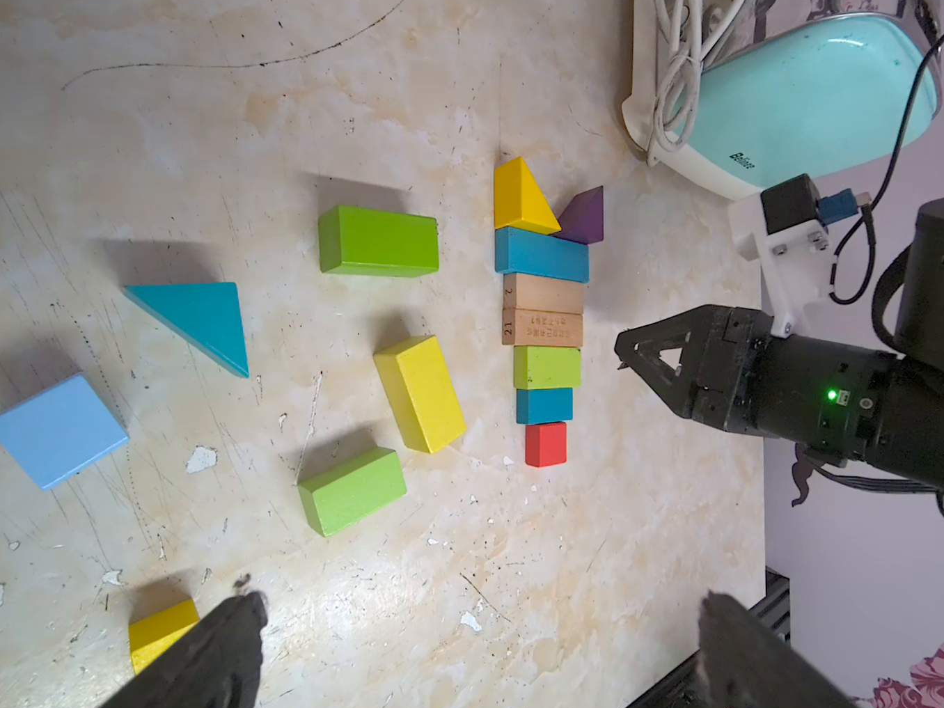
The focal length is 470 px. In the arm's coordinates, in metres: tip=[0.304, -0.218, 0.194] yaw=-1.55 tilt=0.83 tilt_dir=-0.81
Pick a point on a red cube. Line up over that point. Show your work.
Red cube: pixel (544, 451)
Spot straight below the gripper: (248, 483)
Gap right in the image ~ 0.202 m
Gap up in the image ~ 0.000 m
Image right, in the arm's axes = (cos(yaw), sin(yaw)) = (cos(-1.55), sin(-1.55)) = (0.021, -1.000)
Image up, in the arm's axes = (-sin(yaw), cos(yaw)) = (1.000, 0.021)
Move = gap right * image right + gap up * image up = 0.202 * (0.021, -1.000) + 0.000 * (1.000, 0.021) = (0.004, -0.202) m
New position = tip + move = (0.304, -0.218) + (0.004, -0.202) = (0.308, -0.420) m
Length of the move = sqrt(0.004**2 + (-0.202)**2) = 0.202 m
Lined up already (within 0.02 m)? 0.202 >= 0.02, so no
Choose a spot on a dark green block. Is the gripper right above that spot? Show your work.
Dark green block: pixel (372, 242)
Spot straight below the gripper: (248, 483)
Gap right in the image ~ 0.051 m
Gap up in the image ~ 0.118 m
Image right, in the arm's axes = (cos(yaw), sin(yaw)) = (cos(-1.55), sin(-1.55)) = (0.021, -1.000)
Image up, in the arm's axes = (-sin(yaw), cos(yaw)) = (1.000, 0.021)
Move = gap right * image right + gap up * image up = 0.051 * (0.021, -1.000) + 0.118 * (1.000, 0.021) = (0.119, -0.049) m
New position = tip + move = (0.304, -0.218) + (0.119, -0.049) = (0.423, -0.267) m
Length of the move = sqrt(0.119**2 + (-0.049)**2) = 0.129 m
Lined up (within 0.02 m)? 0.129 >= 0.02, so no
